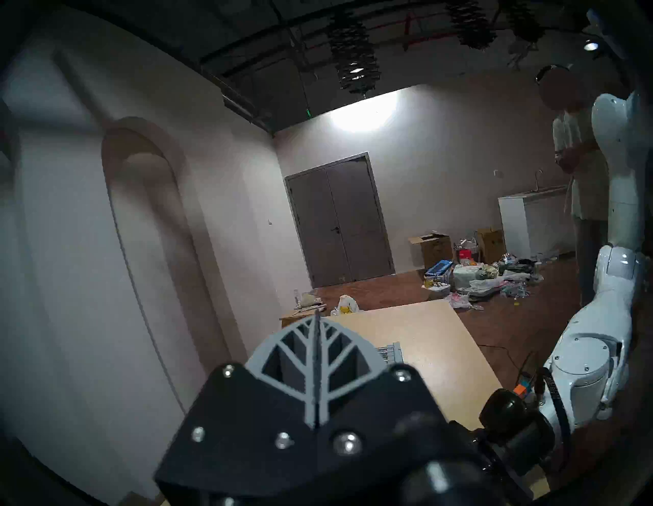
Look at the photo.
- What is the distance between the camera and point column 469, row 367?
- about 52.0 centimetres
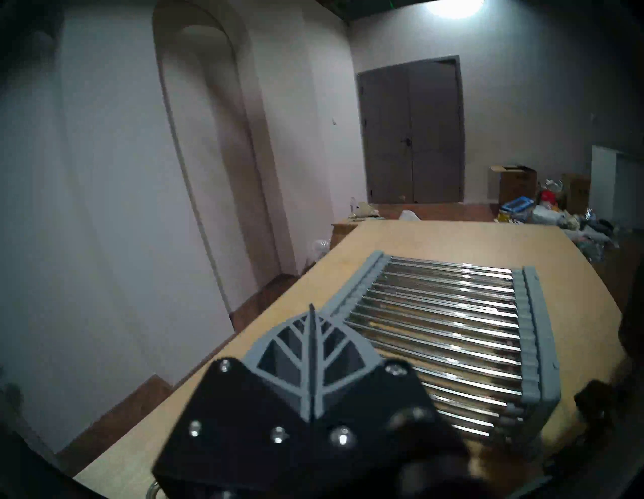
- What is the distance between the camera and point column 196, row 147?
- about 149.8 centimetres
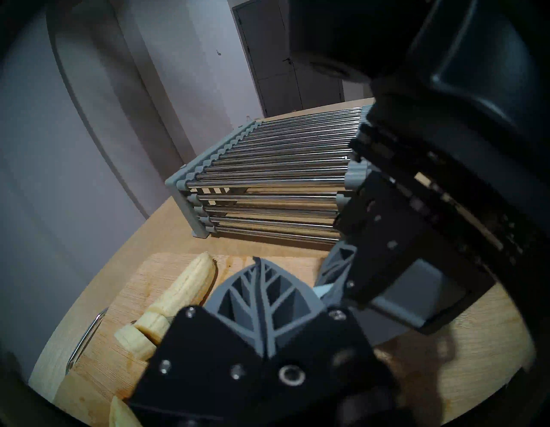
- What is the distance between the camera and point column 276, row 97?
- about 387.7 centimetres
